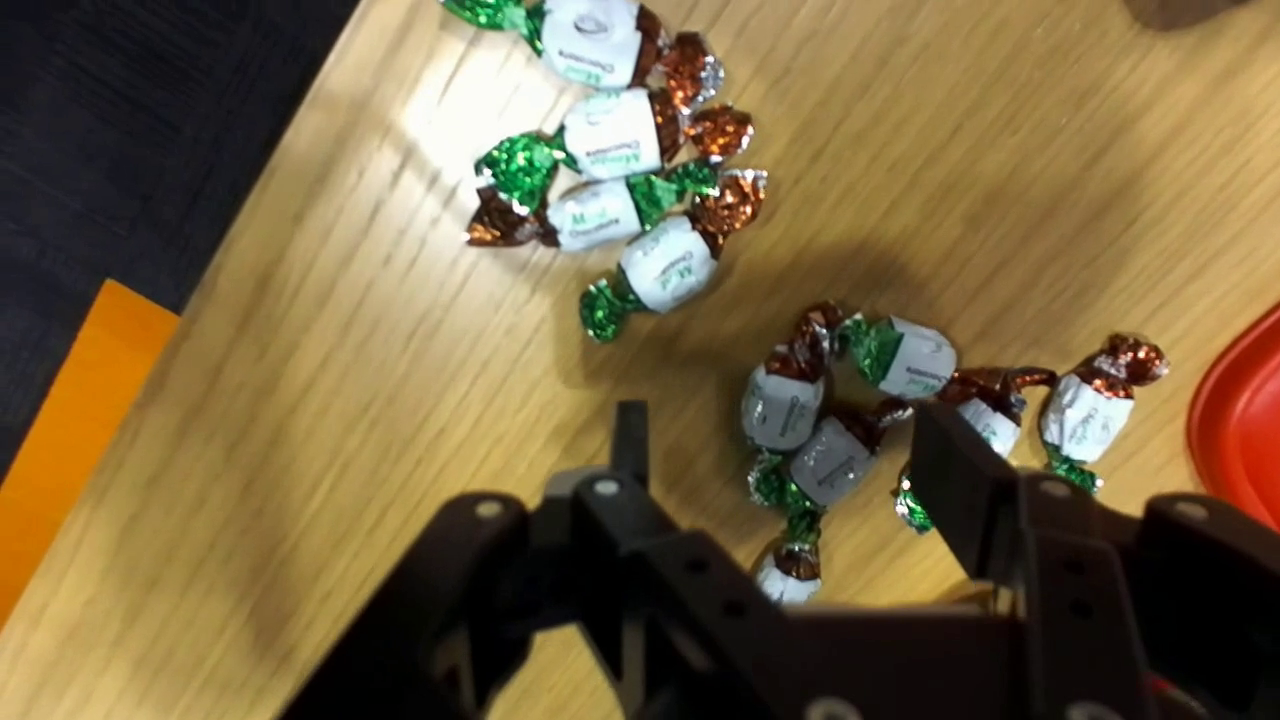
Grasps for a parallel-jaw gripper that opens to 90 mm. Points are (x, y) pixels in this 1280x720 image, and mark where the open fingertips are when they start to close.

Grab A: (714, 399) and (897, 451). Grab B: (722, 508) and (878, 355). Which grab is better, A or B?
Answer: A

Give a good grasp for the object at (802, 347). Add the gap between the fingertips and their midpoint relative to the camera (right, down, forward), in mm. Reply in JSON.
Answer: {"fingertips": [[698, 396], [891, 470]], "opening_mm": 65, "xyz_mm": [45, 21, 217]}

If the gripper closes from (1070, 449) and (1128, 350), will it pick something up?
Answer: No

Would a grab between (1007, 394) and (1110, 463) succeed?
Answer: No

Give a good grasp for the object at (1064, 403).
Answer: [[1025, 495], [1162, 289]]

